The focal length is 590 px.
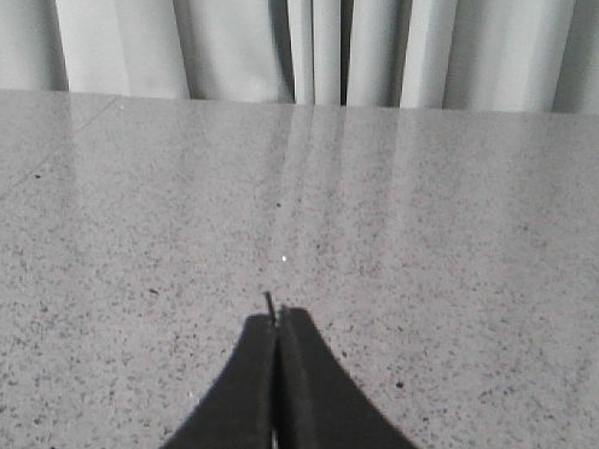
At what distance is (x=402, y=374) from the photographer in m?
0.248

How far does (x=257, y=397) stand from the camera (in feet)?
0.273

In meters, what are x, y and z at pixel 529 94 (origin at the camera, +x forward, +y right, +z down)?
(0.633, 0.243, -0.138)

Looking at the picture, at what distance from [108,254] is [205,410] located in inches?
10.24

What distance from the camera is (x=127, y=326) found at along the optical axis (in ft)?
0.879

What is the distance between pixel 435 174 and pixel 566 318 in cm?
17.9

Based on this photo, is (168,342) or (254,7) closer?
(168,342)

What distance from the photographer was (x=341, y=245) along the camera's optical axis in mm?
343

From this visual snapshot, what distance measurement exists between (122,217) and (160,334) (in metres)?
0.122

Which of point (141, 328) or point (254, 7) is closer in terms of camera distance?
point (141, 328)

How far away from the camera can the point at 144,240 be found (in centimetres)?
33.7

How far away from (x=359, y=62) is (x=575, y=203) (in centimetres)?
30.5

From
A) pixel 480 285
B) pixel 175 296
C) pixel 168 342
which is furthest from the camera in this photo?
pixel 480 285

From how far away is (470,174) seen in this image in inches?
17.69

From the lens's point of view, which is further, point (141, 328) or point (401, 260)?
point (401, 260)

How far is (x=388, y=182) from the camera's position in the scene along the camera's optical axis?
1.407ft

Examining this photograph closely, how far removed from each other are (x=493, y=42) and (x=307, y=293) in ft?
1.431

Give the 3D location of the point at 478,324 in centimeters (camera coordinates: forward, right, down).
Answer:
(28.2, 8.3, 4.6)

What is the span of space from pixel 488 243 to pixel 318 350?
279mm

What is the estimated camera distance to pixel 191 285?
0.299 meters

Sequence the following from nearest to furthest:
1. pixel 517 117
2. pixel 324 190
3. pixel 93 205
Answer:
pixel 93 205
pixel 324 190
pixel 517 117

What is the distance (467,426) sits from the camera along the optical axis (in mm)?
225

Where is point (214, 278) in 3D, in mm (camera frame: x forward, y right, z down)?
(306, -44, 28)
